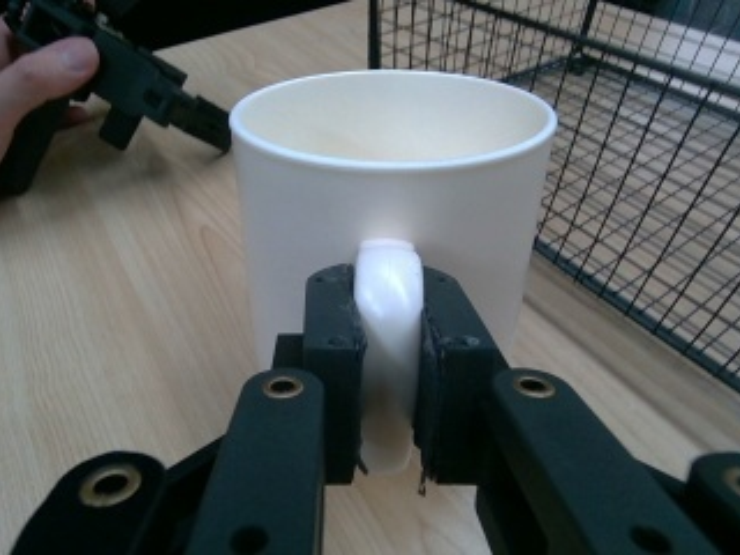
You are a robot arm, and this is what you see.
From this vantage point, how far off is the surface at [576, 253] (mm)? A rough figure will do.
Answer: 257 mm
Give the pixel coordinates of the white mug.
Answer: [391, 197]
